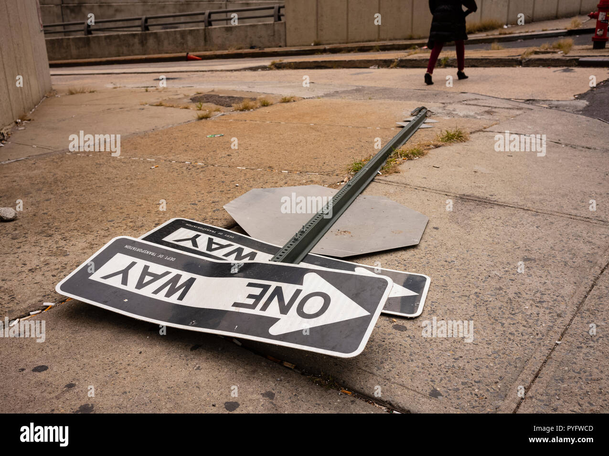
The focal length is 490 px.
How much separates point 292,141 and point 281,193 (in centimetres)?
134

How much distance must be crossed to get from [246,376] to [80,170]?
2667 mm

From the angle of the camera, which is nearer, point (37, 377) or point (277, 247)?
point (37, 377)

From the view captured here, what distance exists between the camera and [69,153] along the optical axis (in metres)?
4.02

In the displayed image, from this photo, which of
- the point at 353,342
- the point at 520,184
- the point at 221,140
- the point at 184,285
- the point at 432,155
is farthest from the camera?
the point at 221,140

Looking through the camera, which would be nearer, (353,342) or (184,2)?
(353,342)

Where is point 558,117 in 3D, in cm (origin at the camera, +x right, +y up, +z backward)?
(246, 107, -472)

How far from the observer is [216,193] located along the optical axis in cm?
305

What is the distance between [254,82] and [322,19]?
8.16 meters

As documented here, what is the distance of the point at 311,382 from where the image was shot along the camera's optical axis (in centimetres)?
149

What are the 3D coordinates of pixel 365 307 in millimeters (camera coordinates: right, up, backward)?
(199, -261, -1606)

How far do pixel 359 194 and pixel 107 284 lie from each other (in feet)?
5.25

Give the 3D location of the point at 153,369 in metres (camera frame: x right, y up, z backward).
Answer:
(-0.47, -0.44, -1.53)

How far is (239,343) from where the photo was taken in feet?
5.39

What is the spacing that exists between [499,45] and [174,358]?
1167 cm

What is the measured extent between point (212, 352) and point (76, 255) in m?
1.05

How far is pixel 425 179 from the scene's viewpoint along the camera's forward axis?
316 centimetres

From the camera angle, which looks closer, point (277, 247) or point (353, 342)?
point (353, 342)

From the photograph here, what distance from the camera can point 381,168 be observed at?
339 centimetres

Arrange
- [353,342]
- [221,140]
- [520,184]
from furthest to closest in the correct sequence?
[221,140] > [520,184] > [353,342]

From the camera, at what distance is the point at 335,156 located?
3702mm

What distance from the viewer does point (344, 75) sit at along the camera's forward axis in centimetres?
932
